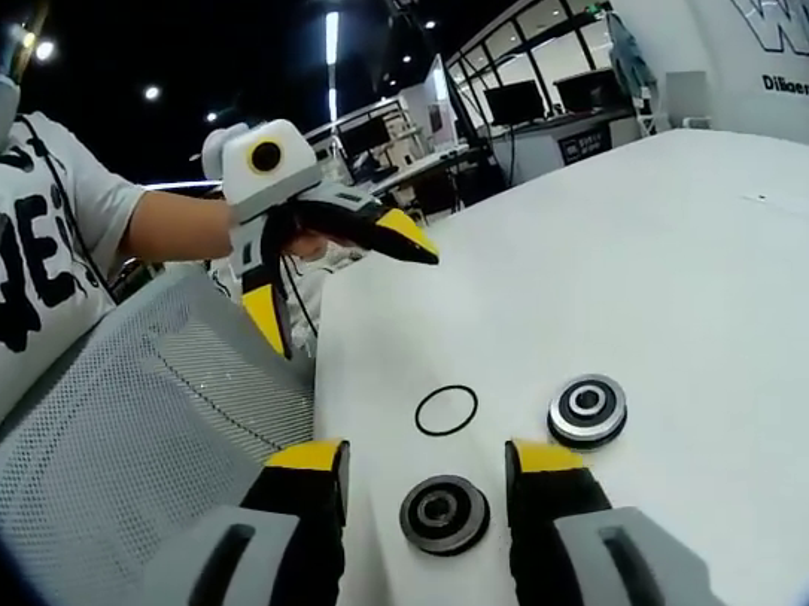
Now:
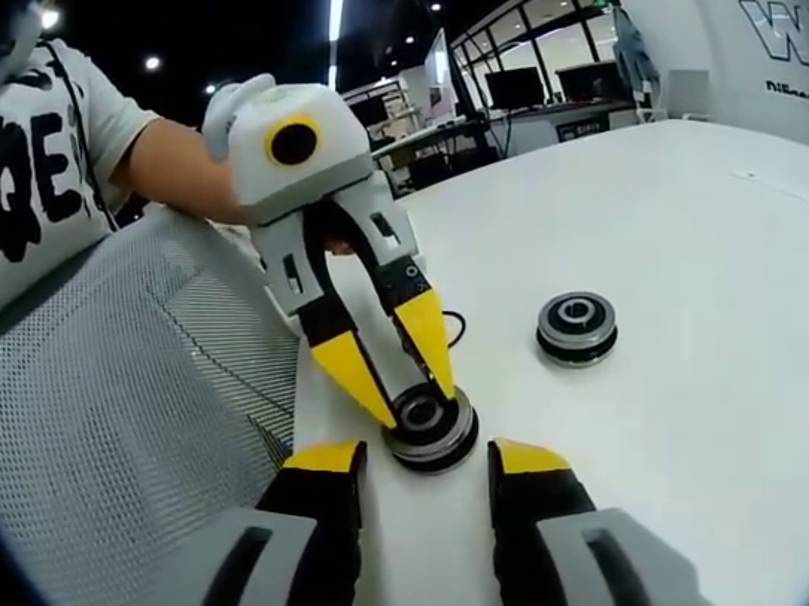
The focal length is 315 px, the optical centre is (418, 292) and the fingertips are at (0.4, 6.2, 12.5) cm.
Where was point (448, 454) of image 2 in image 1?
[464, 543]
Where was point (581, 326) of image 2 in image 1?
[592, 417]
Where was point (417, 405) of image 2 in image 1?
[431, 501]
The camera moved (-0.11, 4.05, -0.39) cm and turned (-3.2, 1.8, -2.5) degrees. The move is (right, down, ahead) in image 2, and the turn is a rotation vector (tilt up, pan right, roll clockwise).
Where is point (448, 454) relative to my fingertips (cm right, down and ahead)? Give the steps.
Same point in image 1: (464, 543)
Lens distortion: too large to triangulate
Depth by eye ≈ 11.5 cm
Right of the camera ≈ 1.2 cm
Down from the camera ≈ 6.5 cm
Offset = (right, down, depth) − fingertips = (1.2, 6.5, 11.5) − (0.4, 6.2, 12.5) = (0.8, 0.3, -1.0) cm
Between the fingers? yes
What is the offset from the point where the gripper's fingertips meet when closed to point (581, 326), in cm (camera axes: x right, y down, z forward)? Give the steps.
Same point in image 1: (592, 417)
Lens distortion: too large to triangulate
Depth by eye ≈ 13.8 cm
Right of the camera ≈ 7.9 cm
Down from the camera ≈ 1.6 cm
Offset = (right, down, depth) − fingertips = (7.9, 1.6, 13.8) − (0.4, 6.2, 12.5) = (7.5, -4.6, 1.3) cm
Between the fingers? no
